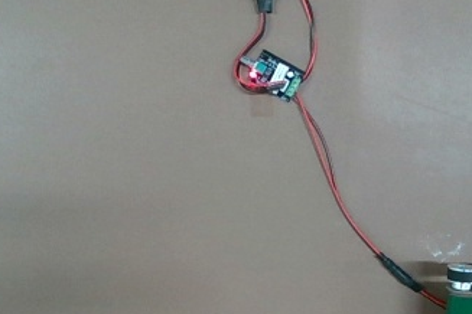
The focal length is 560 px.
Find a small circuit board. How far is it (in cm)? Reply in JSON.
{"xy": [272, 69], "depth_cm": 56.2}
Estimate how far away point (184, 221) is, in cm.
58.6
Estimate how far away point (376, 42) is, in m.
0.571
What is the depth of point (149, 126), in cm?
57.5
